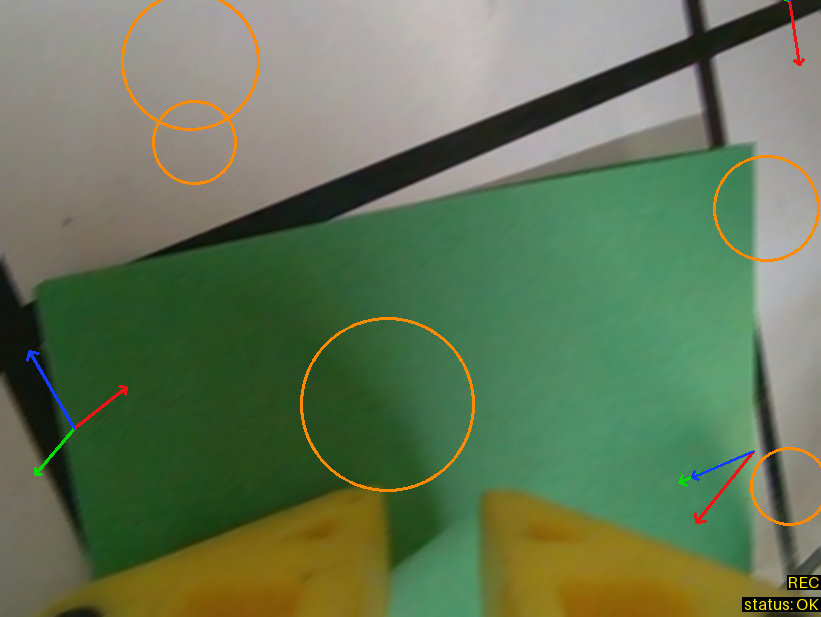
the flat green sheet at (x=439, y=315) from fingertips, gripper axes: right 0.001 meters, up 0.023 meters and forward 0.011 meters
